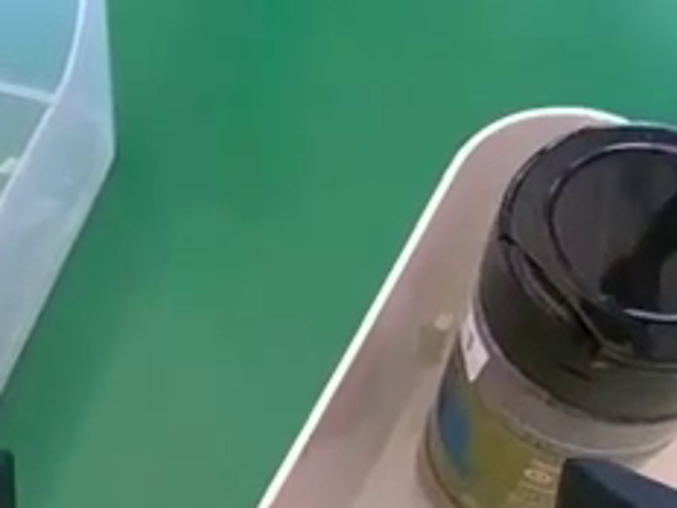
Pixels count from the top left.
[request] Could you estimate how far the surface at [39, 71] is from the camera? (Unit: cm) Leave out the unit.
[reply] 28.9
[request] What distance separates the surface at [503, 331] from the surface at [176, 115]? (Unit: cm) Leave out the unit.
[reply] 16.5
[request] How do the surface at [176, 115] and the surface at [59, 334] compare, which is closer to the camera?
[reply] surface at [59, 334]
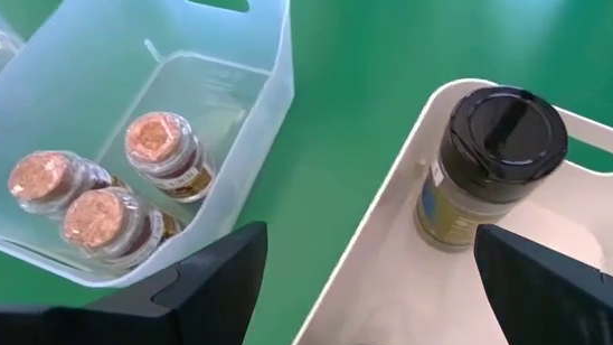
[request] Could you estimate how far the surface at [546, 190] is from the camera? (Unit: cm) Leave out the unit.
[reply] 21.0
[request] What distance separates the surface at [374, 254] from the surface at [580, 195]? (Unit: cm) Leave out the unit.
[reply] 12.4
[request] How do the surface at [223, 231] and the surface at [148, 184] compare, which is closer to the camera?
[reply] surface at [223, 231]
